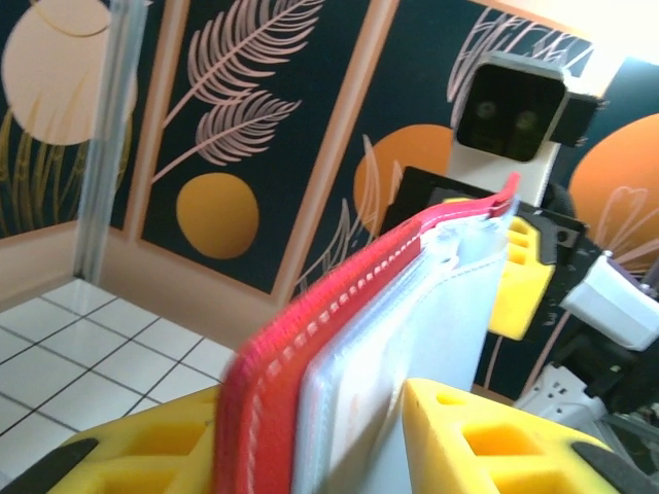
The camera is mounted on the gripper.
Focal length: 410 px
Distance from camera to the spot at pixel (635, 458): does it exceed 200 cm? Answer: No.
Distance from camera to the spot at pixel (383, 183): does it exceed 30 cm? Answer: Yes.
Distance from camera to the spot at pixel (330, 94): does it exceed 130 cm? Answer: No.
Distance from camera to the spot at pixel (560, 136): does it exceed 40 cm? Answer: No.
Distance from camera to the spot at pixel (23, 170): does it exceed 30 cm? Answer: Yes.
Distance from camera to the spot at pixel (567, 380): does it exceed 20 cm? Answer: Yes.
